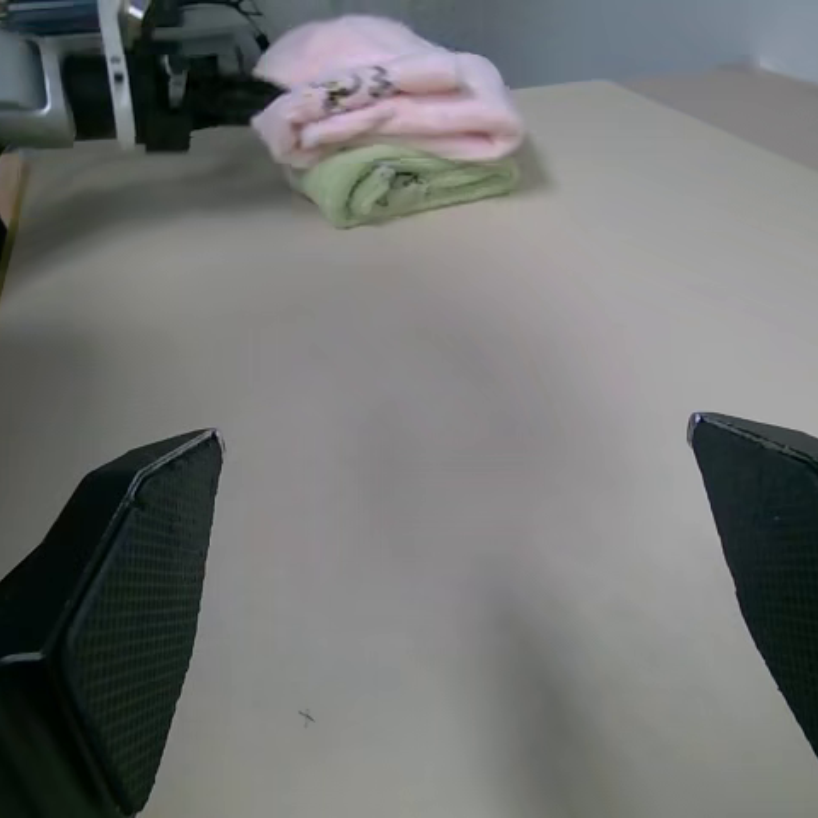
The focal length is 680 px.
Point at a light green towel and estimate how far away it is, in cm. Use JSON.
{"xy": [360, 186], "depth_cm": 44.4}
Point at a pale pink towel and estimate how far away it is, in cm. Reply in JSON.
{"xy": [363, 80], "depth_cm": 43.2}
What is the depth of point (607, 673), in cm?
20.3
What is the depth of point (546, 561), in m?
0.23
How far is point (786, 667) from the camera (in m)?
0.08
